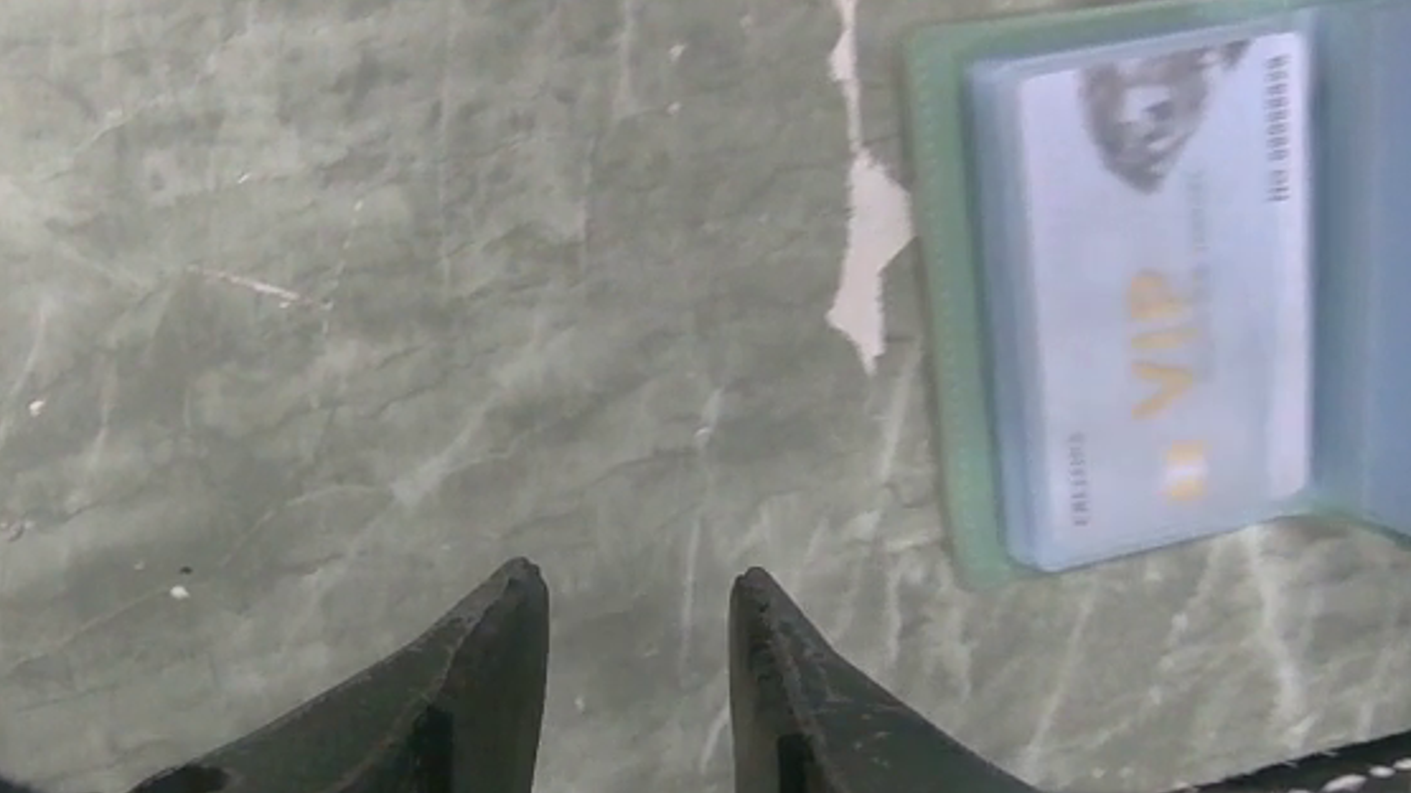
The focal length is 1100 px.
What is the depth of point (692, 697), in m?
0.21
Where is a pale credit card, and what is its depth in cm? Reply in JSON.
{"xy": [1165, 207], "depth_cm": 19.3}
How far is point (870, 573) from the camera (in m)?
0.21
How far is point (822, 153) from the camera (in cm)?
19.6
